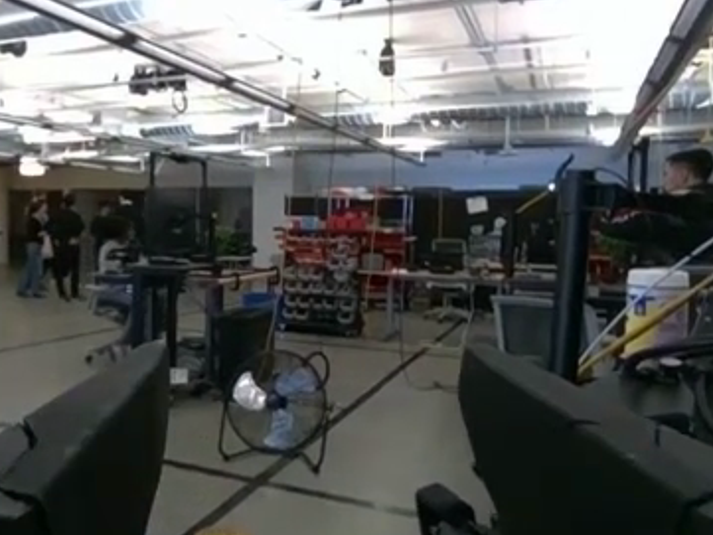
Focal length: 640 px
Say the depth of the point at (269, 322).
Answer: About 4.65 m
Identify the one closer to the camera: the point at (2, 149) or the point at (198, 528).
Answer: The point at (198, 528)
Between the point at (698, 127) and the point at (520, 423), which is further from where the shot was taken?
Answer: The point at (698, 127)
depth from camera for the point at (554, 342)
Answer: About 1.16 m
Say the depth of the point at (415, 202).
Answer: About 5.98 m
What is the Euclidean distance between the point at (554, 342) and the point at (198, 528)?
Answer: About 2.03 m
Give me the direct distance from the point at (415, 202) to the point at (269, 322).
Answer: About 2.03 m
